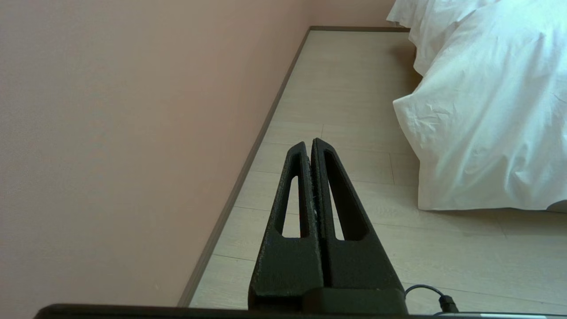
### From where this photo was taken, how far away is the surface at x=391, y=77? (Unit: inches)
73.2 inches

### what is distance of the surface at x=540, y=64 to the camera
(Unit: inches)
25.1 inches

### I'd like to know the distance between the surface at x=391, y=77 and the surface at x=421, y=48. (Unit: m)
0.889 metres

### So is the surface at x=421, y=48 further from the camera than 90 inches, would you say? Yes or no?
No

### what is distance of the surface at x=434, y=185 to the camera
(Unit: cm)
85.6 centimetres

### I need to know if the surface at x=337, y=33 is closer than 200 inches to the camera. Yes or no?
Yes

